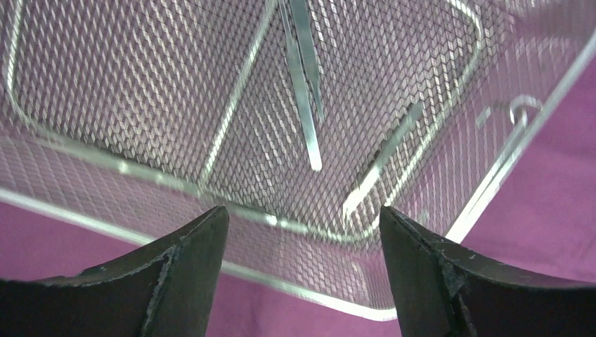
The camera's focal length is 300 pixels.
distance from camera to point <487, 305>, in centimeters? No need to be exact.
6 cm
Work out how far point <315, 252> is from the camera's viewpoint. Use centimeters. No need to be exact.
26 cm
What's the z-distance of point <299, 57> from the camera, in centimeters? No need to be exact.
22 cm
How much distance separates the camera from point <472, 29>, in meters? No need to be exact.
0.22 m
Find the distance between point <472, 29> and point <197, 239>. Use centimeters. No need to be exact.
24 cm
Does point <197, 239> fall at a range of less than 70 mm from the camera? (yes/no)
No
